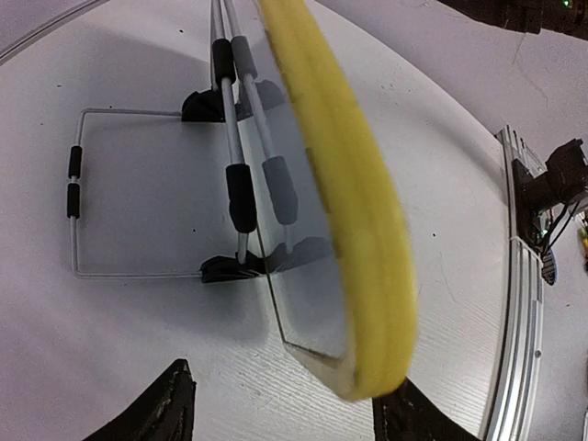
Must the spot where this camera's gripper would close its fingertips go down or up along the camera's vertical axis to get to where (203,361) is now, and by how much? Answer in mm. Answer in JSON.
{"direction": "down", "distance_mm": 54}

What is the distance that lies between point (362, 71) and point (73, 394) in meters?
0.515

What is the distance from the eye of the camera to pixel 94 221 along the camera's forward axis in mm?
214

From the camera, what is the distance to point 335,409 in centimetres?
21.9

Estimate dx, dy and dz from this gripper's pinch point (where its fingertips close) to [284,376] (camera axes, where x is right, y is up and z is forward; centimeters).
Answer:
(-0.2, -7.2, 12.5)

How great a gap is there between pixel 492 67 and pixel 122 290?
68.0 cm

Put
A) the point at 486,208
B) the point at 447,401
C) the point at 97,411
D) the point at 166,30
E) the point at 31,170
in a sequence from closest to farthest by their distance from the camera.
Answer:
1. the point at 97,411
2. the point at 31,170
3. the point at 447,401
4. the point at 166,30
5. the point at 486,208

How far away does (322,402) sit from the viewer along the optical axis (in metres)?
0.218

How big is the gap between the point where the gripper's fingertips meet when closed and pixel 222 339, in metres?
0.136

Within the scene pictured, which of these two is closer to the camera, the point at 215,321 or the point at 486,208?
the point at 215,321

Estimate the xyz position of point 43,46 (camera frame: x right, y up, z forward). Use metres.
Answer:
(-0.289, 0.201, 0.257)

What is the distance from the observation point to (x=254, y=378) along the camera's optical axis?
0.689 feet

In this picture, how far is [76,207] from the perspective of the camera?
0.205 m

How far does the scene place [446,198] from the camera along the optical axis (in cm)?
37.8

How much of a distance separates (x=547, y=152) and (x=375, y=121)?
51.7cm

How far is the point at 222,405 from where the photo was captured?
193mm

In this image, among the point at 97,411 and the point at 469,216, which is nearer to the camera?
the point at 97,411

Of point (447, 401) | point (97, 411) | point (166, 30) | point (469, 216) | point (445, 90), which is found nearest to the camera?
point (97, 411)

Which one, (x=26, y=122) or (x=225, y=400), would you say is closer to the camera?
(x=225, y=400)

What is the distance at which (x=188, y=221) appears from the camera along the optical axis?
0.244 meters

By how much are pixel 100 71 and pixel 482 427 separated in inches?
23.05

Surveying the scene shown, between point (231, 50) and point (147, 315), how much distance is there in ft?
0.596

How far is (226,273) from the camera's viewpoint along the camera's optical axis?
214mm

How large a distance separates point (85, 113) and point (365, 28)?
0.526 m

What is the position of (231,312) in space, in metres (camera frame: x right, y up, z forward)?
(-0.041, -0.074, 0.226)

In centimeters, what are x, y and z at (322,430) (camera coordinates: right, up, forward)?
(2.9, -17.1, 20.8)

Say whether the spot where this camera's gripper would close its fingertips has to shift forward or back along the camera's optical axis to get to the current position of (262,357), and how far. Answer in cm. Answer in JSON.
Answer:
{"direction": "forward", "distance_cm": 12.5}
